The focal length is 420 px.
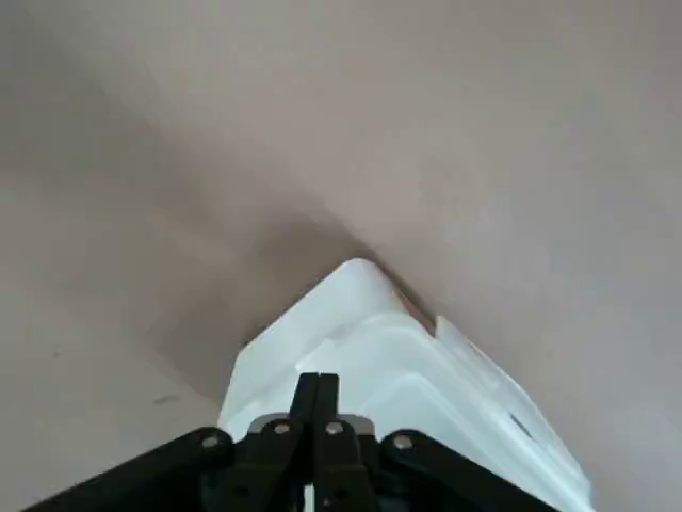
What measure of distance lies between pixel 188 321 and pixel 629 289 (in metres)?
0.356

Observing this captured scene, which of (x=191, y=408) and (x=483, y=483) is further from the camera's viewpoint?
(x=191, y=408)

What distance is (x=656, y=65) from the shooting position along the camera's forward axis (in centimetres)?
27.8

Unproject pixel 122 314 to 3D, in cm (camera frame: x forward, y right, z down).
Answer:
(29.8, -16.0, 3.8)

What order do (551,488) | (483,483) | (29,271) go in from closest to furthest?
(483,483) → (551,488) → (29,271)

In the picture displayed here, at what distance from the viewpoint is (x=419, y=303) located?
0.323 meters

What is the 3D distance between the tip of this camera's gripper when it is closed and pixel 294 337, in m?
0.099

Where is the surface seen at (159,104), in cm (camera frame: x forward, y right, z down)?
(25.2, -11.3, -9.7)

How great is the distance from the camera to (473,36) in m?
0.258

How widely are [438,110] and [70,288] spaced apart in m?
0.280

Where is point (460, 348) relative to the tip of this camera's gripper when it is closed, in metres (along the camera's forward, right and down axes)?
(0.059, 0.070, -0.006)

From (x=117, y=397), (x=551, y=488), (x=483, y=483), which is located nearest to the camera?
(x=483, y=483)

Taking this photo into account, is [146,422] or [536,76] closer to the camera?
[536,76]

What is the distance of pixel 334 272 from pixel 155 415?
190 millimetres

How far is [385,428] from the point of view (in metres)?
0.190

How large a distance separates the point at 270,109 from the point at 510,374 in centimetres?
29.2

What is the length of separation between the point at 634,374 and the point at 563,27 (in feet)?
1.005

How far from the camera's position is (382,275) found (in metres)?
0.283

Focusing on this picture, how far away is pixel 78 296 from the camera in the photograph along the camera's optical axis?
0.289 metres

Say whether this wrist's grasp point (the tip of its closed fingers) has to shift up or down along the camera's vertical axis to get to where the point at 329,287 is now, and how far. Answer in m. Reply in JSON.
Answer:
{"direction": "up", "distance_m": 0.033}

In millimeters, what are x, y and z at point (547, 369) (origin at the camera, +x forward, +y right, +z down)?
(362, 180, 95)

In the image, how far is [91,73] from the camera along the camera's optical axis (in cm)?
24.2

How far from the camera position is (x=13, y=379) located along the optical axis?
0.306 meters

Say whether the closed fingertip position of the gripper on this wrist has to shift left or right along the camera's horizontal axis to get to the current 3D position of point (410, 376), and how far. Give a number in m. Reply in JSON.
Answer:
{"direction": "right", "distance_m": 0.039}

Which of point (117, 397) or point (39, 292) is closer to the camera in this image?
point (39, 292)

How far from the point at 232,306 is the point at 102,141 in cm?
13.7

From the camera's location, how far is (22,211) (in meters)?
0.265
